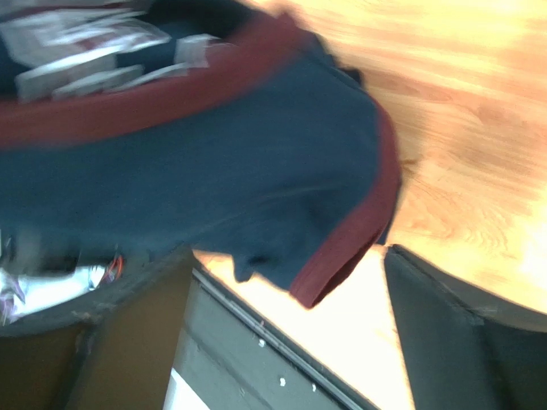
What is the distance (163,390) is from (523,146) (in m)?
0.279

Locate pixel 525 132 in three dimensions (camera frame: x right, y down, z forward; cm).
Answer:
(18.4, -5.3, 25.7)

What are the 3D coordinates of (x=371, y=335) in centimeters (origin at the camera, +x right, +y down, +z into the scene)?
(8.8, 11.7, 32.5)

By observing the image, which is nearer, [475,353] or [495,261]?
[475,353]

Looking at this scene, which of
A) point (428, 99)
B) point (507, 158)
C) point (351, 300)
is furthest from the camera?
point (351, 300)

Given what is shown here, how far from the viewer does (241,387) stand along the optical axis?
0.412 meters

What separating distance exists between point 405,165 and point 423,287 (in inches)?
9.24

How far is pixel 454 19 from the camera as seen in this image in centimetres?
29.0

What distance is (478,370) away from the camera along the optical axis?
0.218 ft

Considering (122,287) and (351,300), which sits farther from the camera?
(351,300)

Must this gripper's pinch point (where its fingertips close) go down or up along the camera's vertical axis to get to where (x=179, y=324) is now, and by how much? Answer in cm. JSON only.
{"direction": "down", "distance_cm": 2.3}

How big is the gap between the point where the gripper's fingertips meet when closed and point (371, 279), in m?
0.201

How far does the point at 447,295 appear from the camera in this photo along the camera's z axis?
0.084 m

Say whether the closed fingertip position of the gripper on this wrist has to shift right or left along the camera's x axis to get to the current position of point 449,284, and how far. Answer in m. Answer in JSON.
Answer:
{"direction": "right", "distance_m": 0.039}

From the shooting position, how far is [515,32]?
0.263m

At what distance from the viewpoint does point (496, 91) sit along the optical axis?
0.269 metres

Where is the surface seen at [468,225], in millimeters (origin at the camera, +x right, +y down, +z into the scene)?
(152, 16, 278)

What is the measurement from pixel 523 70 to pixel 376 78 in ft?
0.378

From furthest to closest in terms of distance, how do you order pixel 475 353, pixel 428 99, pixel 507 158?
pixel 428 99
pixel 507 158
pixel 475 353

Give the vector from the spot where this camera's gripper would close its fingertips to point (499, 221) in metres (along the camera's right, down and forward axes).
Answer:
(0.163, -0.004, 0.116)

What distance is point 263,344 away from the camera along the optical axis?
1.306 ft

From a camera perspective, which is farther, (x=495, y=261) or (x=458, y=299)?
(x=495, y=261)

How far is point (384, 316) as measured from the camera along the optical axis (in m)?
0.318

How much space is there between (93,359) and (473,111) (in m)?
0.300

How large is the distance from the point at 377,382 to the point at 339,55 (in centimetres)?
30.6

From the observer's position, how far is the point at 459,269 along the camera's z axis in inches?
11.08
